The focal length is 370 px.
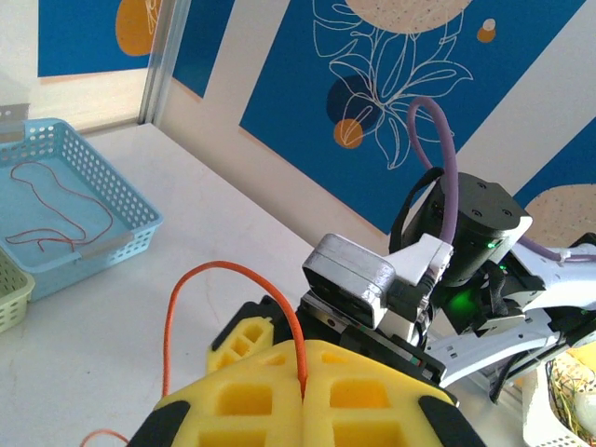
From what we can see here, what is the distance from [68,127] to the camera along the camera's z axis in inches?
25.34

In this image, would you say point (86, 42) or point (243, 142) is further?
point (243, 142)

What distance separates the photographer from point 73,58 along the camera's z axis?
671mm

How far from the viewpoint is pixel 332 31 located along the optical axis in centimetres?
67.0

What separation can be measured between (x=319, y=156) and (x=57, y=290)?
526 mm

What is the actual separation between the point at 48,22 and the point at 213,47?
0.302 m

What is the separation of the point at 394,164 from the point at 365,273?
580 millimetres

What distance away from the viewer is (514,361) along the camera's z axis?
0.741 metres

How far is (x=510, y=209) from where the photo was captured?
244 millimetres

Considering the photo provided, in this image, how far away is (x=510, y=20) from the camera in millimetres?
551

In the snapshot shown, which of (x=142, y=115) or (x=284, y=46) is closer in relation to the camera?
(x=284, y=46)

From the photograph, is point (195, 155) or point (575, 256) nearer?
point (575, 256)

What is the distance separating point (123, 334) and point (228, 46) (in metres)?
0.601

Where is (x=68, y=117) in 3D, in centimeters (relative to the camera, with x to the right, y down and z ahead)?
(-47.2, -21.5, 74.3)

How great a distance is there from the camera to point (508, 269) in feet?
1.050

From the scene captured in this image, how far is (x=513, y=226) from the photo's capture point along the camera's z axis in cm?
23.0

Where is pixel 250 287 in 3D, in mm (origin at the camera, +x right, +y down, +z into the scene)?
(-88, 119, 680)

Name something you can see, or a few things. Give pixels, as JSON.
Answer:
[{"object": "orange cable", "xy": [169, 335]}]
